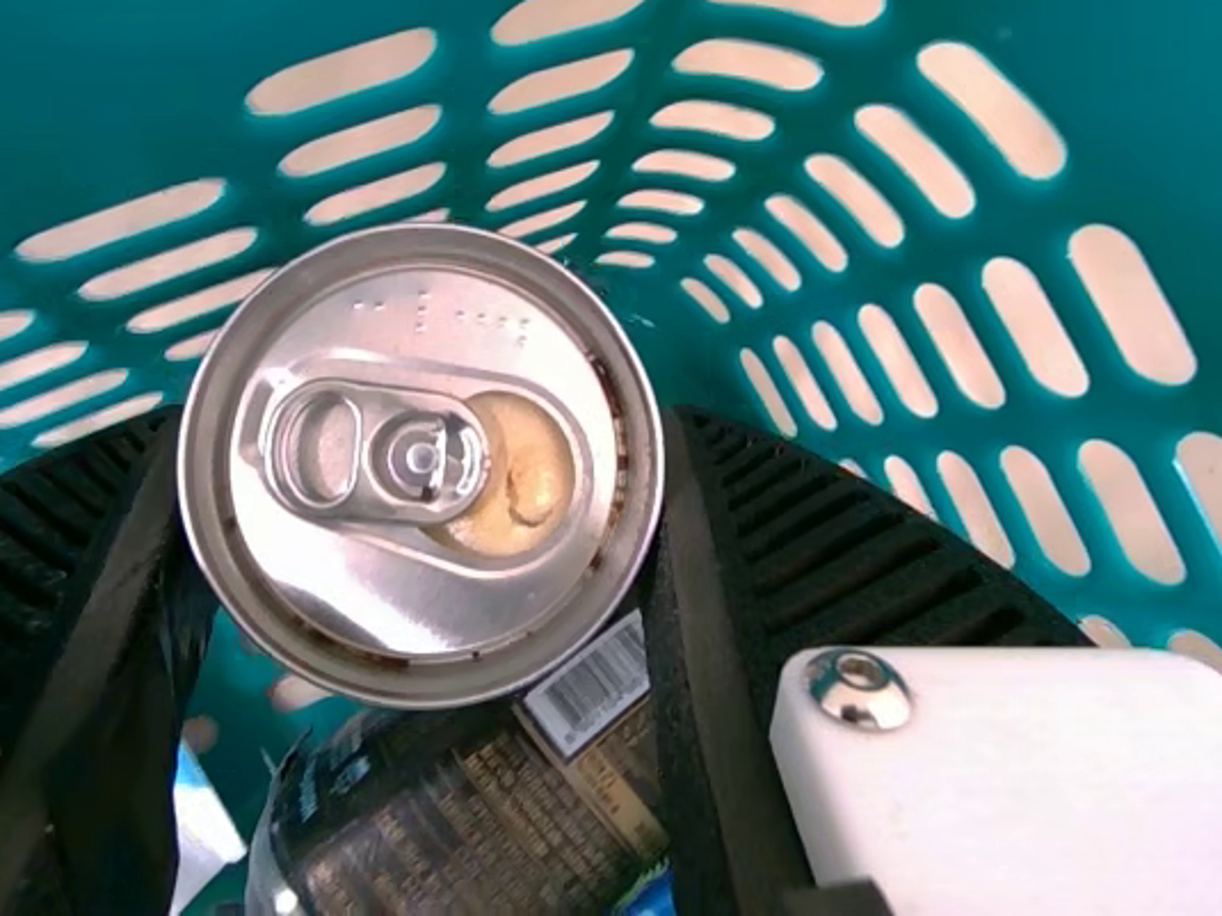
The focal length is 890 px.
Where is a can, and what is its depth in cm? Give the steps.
Pixel: (423, 458)
Edge pixels: (179, 465), (661, 465)
Span in pixels = 661 - 179 = 482 px
Real span ≈ 5.7 cm
Distance = focal length · real span / span in pixels = 890 · 5.7 / 482 = 10.5 cm
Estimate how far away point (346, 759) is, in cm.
19.2
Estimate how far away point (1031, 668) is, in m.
0.07
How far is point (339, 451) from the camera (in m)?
0.11
